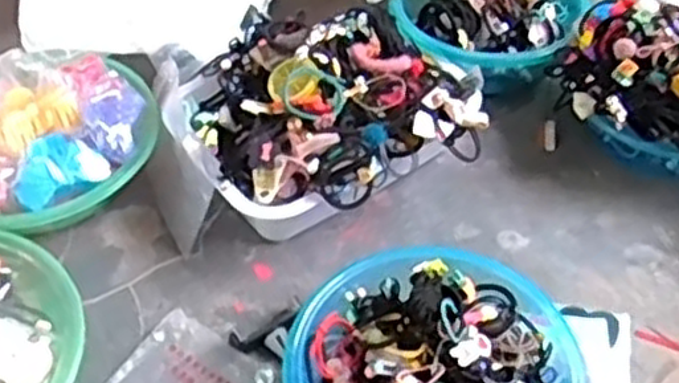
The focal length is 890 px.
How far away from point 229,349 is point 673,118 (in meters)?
0.464

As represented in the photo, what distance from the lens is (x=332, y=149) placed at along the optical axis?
80.0 centimetres

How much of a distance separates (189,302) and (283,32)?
28.9cm

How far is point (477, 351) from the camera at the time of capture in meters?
0.697

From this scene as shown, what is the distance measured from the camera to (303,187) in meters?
0.806

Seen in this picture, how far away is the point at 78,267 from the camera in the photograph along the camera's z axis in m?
0.849

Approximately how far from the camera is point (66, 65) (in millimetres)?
904

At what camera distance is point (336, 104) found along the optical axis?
82.5 centimetres

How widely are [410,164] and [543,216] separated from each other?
154mm

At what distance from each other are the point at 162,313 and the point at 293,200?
155 millimetres

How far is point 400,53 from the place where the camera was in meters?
0.879

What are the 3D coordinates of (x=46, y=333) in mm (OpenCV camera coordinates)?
(-233, 112, 720)

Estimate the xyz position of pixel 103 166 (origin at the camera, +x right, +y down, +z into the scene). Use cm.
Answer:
(-22.1, -2.4, 83.5)

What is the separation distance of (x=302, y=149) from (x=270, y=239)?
0.366ft

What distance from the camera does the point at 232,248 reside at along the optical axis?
86.2 cm

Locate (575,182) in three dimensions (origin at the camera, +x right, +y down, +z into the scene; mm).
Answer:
(250, -10, 941)

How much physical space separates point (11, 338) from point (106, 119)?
0.748ft

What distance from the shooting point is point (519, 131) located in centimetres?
97.5
